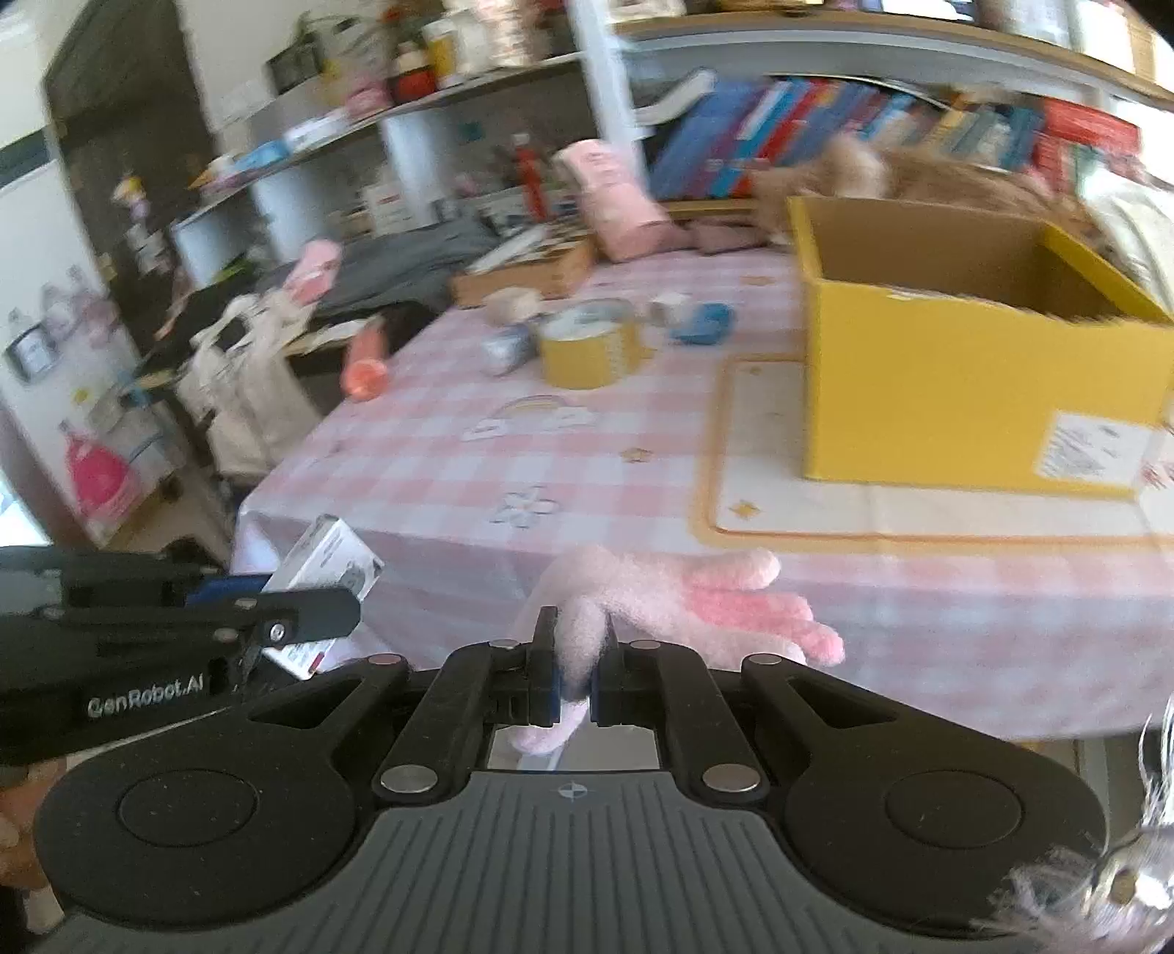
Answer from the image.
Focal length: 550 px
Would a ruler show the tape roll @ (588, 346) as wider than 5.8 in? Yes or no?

No

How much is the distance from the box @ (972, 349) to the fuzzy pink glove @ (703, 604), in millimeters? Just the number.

190

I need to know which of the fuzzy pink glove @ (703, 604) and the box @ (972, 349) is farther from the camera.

box

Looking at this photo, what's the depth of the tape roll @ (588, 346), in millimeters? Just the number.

401

